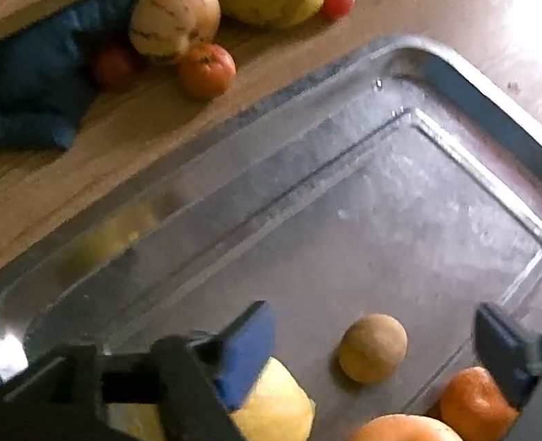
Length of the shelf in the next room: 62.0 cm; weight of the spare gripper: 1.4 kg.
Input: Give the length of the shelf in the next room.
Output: 62.0 cm
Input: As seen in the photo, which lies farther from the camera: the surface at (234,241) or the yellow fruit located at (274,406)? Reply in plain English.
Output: That's the surface at (234,241).
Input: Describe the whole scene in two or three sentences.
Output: A large grey metal tray sits on a wooden surface, with a small round brown object and some yellow and orange fruit-like items in its lower part. More round items and a dark blue cloth lie on the wood beyond the tray at the top left. Dark, blurry gripper parts show along the bottom and right edges.
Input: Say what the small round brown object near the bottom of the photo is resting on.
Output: a grey tray
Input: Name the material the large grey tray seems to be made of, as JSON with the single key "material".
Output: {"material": "metal"}
